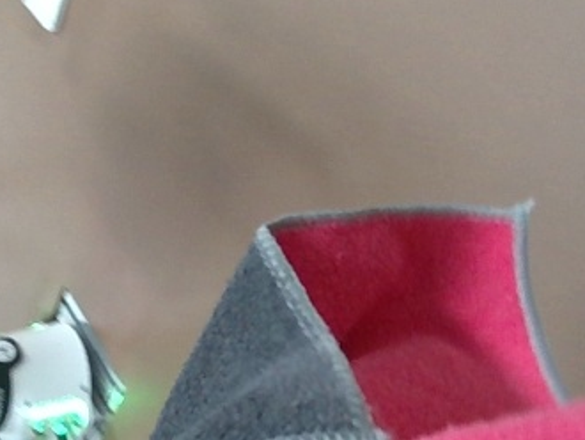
Which is farther out, the spot at pixel (112,414) or the spot at pixel (240,6)?
Options: the spot at pixel (240,6) | the spot at pixel (112,414)
the spot at pixel (112,414)
Does the camera see the spot at pixel (305,277) from a shorter distance than the spot at pixel (103,34)?
Options: Yes | No
Yes
Which is closer: the spot at pixel (194,201), the spot at pixel (325,50)?
Options: the spot at pixel (194,201) | the spot at pixel (325,50)
the spot at pixel (325,50)
How far apart, point to point, are the spot at pixel (305,277) and the spot at pixel (194,201)?
Options: 0.168 meters | 0.563 meters | 0.308 meters | 0.092 meters
0.563 meters
Quick one: depth of the spot at pixel (229,407)?
Options: 0.239 meters | 0.142 meters | 0.400 meters | 0.672 meters
0.142 meters
Now find how far the spot at pixel (112,414) is from the spot at pixel (103,34).
Options: 1.048 meters | 0.491 meters
0.491 meters
How far are the spot at pixel (325,50) and the spot at pixel (240,6) from each other?
Options: 1.048 meters | 0.261 meters | 0.130 meters | 0.523 meters
0.130 meters
